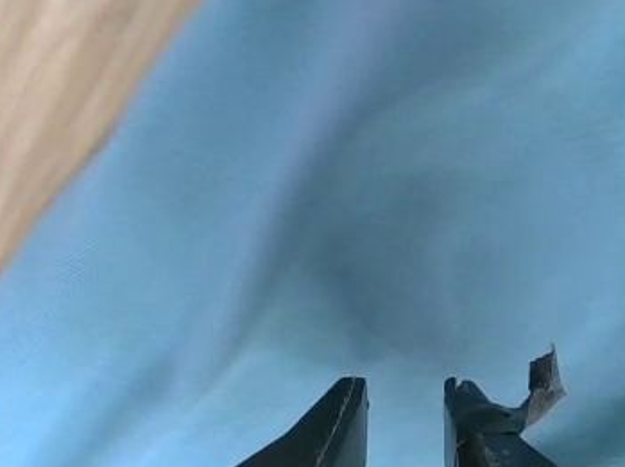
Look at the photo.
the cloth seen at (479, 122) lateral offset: 0.014 m right
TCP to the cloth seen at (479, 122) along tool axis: 0.027 m
